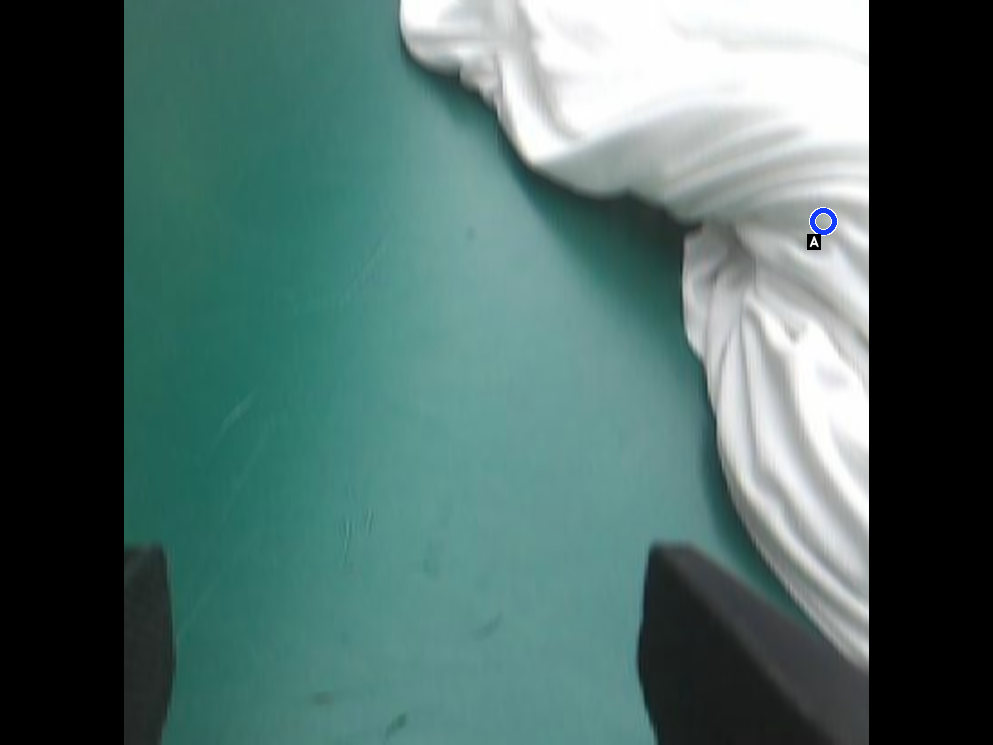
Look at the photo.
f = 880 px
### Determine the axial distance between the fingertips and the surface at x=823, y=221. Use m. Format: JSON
{"estimate_m": 0.161}

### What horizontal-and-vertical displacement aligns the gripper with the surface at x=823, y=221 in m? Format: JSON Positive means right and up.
{"right_m": 0.127, "up_m": 0.022}

